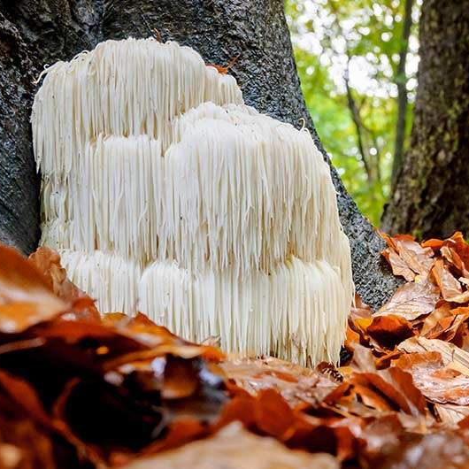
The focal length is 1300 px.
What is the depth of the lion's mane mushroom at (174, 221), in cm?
111.3
